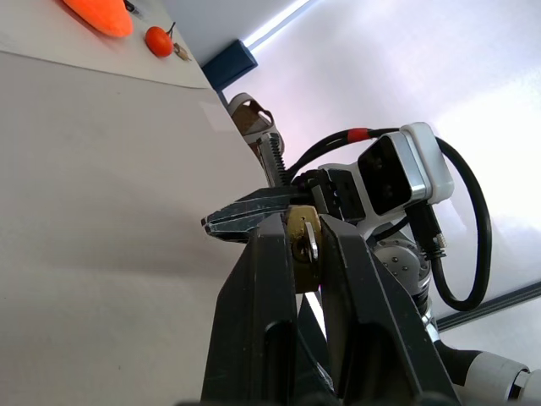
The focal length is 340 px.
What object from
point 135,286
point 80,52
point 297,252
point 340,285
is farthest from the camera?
point 80,52

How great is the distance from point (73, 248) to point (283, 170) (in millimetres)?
154

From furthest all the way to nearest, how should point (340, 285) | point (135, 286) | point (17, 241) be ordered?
point (135, 286)
point (17, 241)
point (340, 285)

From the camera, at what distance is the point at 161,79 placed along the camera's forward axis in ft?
1.63

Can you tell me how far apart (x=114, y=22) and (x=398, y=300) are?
471 millimetres

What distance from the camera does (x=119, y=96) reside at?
377 millimetres

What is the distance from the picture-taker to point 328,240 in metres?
0.08

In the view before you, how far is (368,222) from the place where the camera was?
223mm

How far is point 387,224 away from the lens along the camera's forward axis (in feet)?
0.83

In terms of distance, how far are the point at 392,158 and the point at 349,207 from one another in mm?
44

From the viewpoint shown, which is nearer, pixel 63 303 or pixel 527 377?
pixel 63 303

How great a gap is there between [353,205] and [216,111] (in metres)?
0.48

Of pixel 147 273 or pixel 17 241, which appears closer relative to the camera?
pixel 17 241

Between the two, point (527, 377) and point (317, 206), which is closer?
point (317, 206)

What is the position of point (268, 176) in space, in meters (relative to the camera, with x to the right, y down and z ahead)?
(-0.001, -0.020, 0.243)

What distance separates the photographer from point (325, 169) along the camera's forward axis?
22.0 cm

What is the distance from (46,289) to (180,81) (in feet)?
1.46

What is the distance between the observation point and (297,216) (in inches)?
3.90

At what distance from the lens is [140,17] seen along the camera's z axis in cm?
55.7

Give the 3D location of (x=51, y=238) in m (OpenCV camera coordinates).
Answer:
(-0.142, 0.022, 0.215)

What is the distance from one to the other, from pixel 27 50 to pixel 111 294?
231 mm

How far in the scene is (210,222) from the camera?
5.87 inches

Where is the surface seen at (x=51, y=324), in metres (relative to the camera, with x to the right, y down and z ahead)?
(-0.124, 0.069, 0.188)
